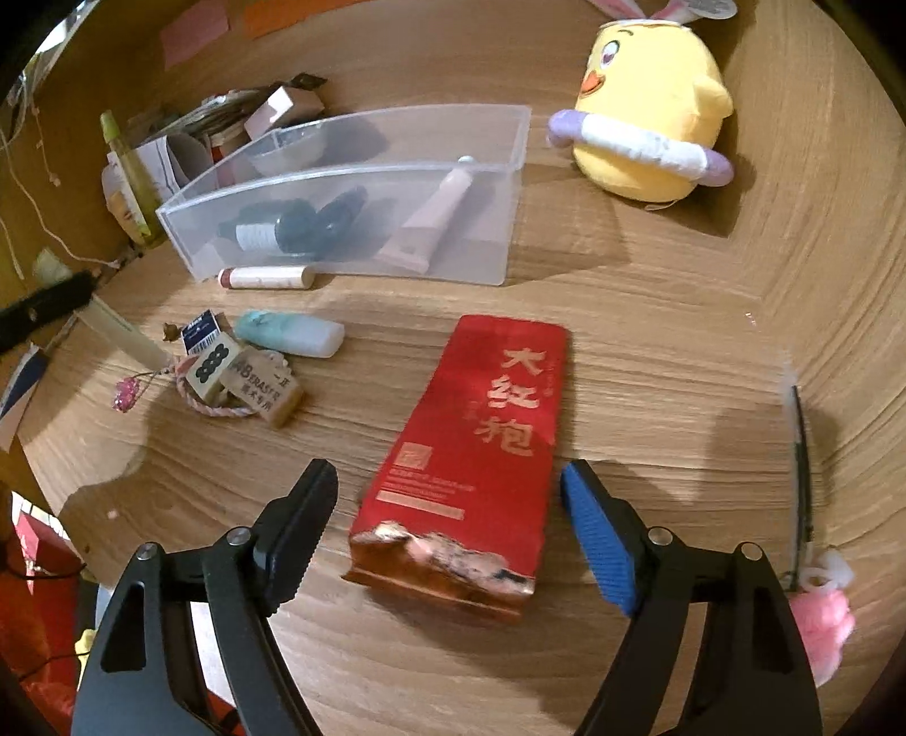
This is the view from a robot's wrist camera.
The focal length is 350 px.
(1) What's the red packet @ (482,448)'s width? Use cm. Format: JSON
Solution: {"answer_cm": 5}
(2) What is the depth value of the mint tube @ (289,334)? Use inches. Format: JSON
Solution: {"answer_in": 6}
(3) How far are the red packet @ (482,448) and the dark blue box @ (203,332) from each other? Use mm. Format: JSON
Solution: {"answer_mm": 191}
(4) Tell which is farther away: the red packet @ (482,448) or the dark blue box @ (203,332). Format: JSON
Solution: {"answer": "dark blue box"}
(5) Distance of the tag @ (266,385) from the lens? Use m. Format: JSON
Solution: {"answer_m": 0.14}
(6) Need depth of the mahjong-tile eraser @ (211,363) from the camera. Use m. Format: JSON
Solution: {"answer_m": 0.15}
